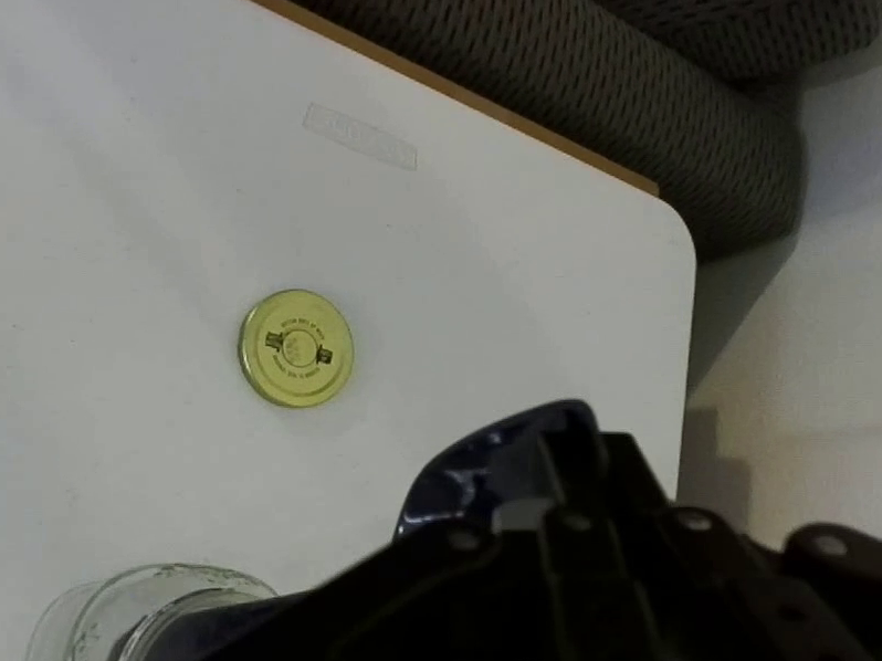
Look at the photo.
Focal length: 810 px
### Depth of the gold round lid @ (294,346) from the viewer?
I'd say 45.2 cm.

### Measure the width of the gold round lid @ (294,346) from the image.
The gold round lid @ (294,346): about 6.5 cm.

